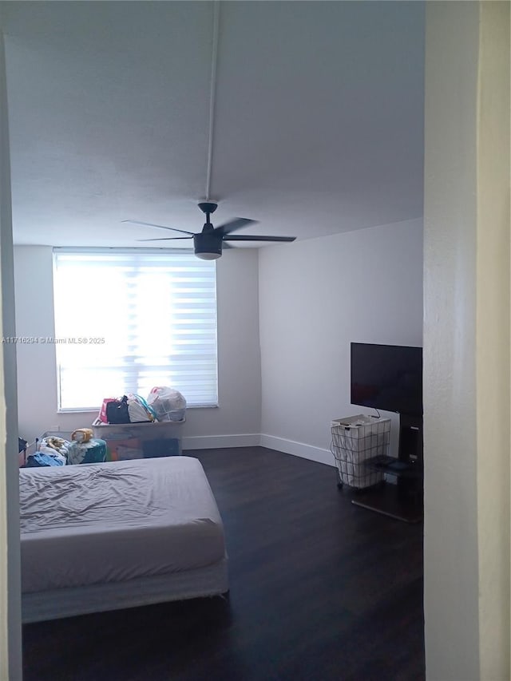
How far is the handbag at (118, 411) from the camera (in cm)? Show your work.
Opposite edges: (124, 395), (124, 424)
Physical span ~ 32.3 cm
Span in the image = 424 - 395 = 29 px
Focal length ~ 460 px
Depth = focal length * physical span / span in the image = 460 * 32.3 / 29 = 512.3 cm
